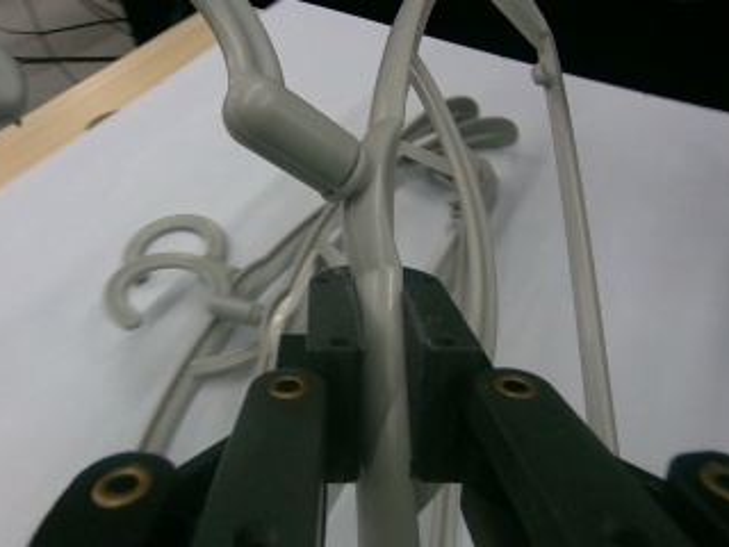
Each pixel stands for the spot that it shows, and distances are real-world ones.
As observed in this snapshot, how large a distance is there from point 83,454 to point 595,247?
313 mm

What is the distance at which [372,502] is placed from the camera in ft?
0.269

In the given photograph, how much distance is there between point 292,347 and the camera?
90 mm

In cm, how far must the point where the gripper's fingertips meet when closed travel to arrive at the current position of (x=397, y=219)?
22.0

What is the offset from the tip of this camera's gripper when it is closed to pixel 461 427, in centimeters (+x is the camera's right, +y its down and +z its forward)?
(1.3, 1.8, -3.3)

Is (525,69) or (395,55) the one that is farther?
(525,69)

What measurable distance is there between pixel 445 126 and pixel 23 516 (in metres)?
0.272

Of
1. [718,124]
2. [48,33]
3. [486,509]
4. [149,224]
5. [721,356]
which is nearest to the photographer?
[486,509]

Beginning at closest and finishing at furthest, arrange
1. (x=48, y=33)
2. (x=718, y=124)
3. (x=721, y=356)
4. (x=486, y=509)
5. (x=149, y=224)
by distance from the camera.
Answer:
(x=486, y=509) < (x=721, y=356) < (x=149, y=224) < (x=718, y=124) < (x=48, y=33)

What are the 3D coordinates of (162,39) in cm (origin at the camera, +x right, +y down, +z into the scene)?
(-21.5, -24.9, 50.7)

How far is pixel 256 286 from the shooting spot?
0.288 meters

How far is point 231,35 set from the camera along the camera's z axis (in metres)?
0.091

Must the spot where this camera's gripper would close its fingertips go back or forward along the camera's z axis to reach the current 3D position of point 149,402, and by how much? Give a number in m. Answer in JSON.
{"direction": "forward", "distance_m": 0.133}

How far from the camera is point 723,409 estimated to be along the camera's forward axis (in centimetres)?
26.0

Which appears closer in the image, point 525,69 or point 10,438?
point 10,438

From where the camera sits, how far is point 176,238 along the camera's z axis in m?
0.314

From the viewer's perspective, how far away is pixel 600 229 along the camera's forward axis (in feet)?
1.082

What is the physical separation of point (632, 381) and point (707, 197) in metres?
0.164

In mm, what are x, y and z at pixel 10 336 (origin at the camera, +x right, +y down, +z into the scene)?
(-202, 36, 265)

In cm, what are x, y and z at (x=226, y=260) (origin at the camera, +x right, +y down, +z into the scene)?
(-8.6, -0.8, 30.3)

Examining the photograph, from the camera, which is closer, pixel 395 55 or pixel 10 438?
pixel 395 55

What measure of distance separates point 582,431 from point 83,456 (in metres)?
0.241

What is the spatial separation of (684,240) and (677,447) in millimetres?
141

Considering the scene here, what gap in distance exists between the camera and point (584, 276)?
30.0cm

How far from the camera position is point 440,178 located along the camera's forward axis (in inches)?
13.84

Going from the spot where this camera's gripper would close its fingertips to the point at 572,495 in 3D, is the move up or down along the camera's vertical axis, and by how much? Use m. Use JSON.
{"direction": "down", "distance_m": 0.017}

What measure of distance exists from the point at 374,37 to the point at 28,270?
357mm
